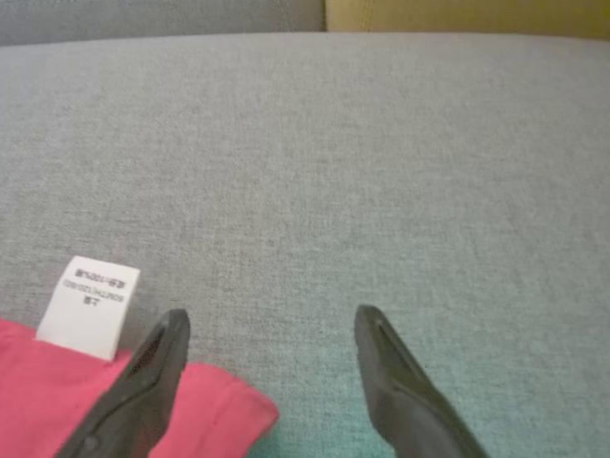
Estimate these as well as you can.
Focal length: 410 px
- How far is point (x=202, y=374) from me, looking through this camera? (in meters) Roughly is fine.
- 0.12m
- How far is point (x=161, y=347) from me, looking through this camera? (in meters) Roughly is fine.
- 0.09m
- How far is the white care label at (x=89, y=306) from me, looking through this camera? (in meters) Roughly is fine.
- 0.13m
